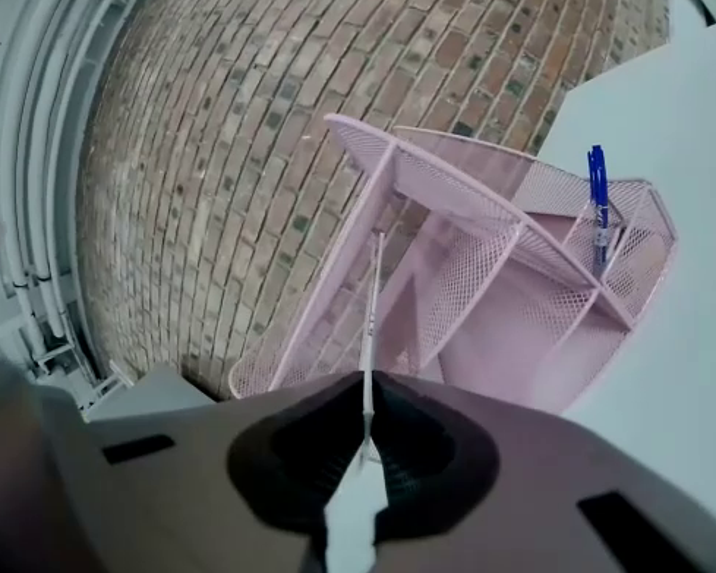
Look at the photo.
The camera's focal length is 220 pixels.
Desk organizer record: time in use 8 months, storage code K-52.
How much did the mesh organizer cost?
The photo doesn't show what the organizer cost, so I can't tell.
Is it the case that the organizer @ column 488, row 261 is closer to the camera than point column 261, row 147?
yes
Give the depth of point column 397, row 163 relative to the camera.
11.7 cm
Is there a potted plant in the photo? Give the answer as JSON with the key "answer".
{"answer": "no"}
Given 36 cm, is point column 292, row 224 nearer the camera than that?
no
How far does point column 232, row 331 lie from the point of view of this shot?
68.6 cm
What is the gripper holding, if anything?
It appears to be holding a thin, white, pen-like stick.
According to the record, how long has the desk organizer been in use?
8 months
